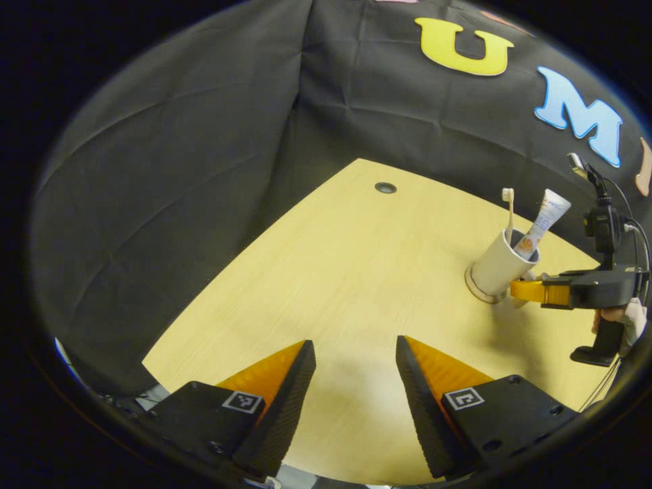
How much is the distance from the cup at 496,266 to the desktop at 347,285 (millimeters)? 247 millimeters
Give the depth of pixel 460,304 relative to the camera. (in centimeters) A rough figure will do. 30 centimeters
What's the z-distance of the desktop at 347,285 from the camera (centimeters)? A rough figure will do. 34 centimeters
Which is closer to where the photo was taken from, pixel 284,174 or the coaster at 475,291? the coaster at 475,291
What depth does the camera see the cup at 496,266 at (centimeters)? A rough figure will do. 26 centimeters
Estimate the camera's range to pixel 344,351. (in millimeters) 257 millimeters
